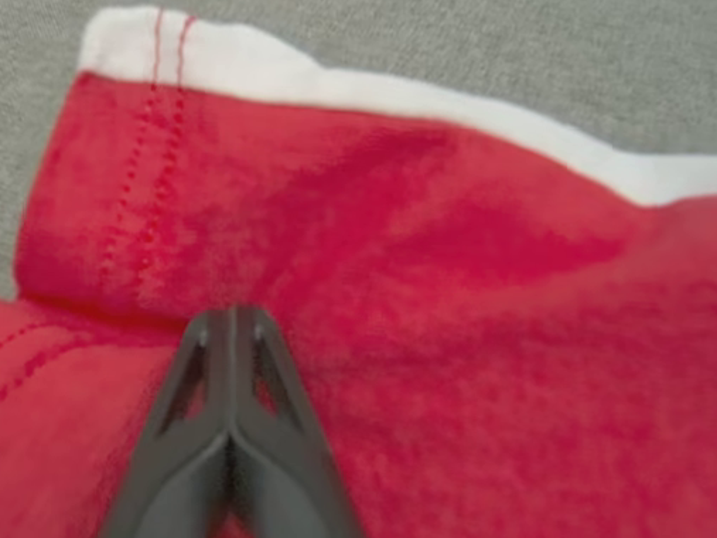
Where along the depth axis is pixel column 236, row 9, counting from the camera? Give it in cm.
17.0 centimeters
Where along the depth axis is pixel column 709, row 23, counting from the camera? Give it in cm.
19.1 centimeters
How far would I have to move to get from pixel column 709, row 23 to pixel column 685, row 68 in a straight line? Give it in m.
0.025 meters
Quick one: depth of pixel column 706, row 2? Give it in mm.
198 millimeters
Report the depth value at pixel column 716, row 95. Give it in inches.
6.7 inches
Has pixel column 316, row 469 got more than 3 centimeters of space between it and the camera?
yes
